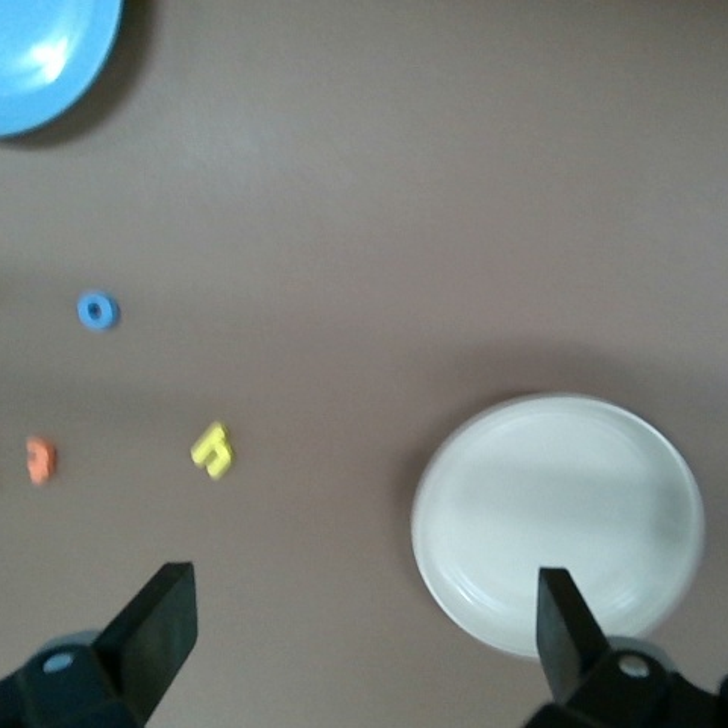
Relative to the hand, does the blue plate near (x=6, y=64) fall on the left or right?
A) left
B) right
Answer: A) left
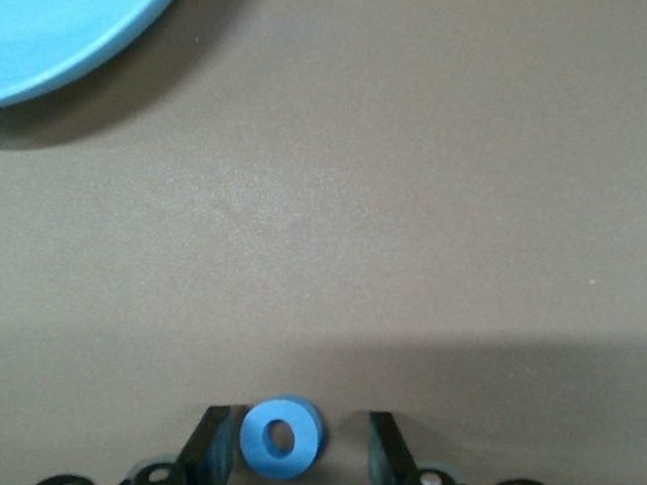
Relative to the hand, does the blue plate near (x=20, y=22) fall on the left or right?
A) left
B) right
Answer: A) left
